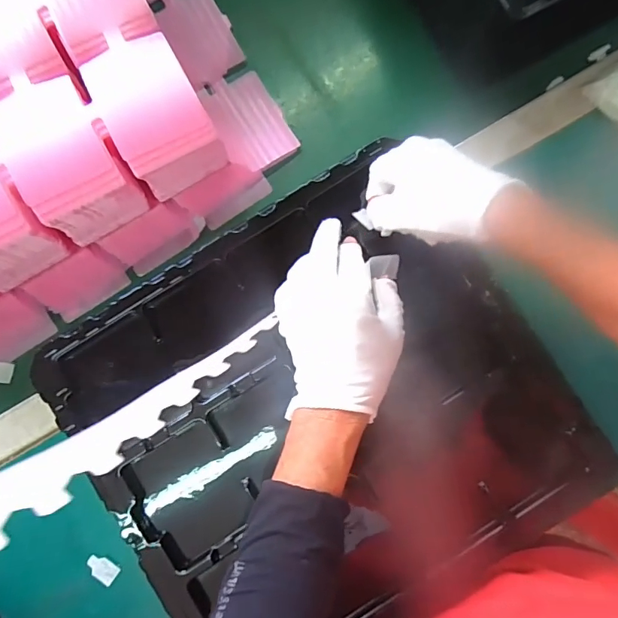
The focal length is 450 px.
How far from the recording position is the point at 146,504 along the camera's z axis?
0.36 m

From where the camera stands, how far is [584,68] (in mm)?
433

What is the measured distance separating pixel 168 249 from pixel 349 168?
189mm

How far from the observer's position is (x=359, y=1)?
442 mm

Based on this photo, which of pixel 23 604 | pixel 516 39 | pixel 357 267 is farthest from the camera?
pixel 516 39

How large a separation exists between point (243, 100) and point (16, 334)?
1.016 ft

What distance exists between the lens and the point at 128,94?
13.99 inches

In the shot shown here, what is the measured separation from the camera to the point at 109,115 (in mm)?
352

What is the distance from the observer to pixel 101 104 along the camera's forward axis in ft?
1.16

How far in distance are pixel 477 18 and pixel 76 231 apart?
41.2cm

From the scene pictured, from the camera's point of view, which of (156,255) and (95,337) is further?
(156,255)

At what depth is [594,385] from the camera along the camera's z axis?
1.337 feet

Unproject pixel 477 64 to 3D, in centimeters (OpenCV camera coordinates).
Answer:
(16.2, -23.6, 43.0)

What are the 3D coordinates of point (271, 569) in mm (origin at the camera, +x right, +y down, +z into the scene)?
(-23, 159, 272)

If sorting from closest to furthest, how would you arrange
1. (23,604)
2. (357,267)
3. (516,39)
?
(357,267), (23,604), (516,39)

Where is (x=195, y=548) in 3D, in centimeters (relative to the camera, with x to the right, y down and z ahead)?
(-9.4, 19.9, 37.0)

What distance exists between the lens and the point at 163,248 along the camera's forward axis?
1.406ft

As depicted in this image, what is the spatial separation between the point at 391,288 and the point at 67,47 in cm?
32.2

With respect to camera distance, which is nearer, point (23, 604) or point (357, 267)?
point (357, 267)

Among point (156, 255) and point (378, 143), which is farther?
point (156, 255)

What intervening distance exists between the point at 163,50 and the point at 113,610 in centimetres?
47.8

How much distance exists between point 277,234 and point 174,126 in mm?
118

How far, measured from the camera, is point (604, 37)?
435 mm
